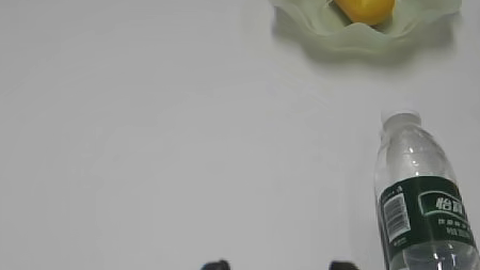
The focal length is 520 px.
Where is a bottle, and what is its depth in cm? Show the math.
Pixel: (434, 268)
Endpoints: (379, 220), (462, 204)
Span in pixels = √((462 - 379)² + (220 - 204)²) = 85 px
True span ≈ 5.8 cm
Depth = focal length · true span / span in pixels = 520 · 5.8 / 85 = 35.5 cm
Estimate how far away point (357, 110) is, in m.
0.504
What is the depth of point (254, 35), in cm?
58.3
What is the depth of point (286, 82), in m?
0.532
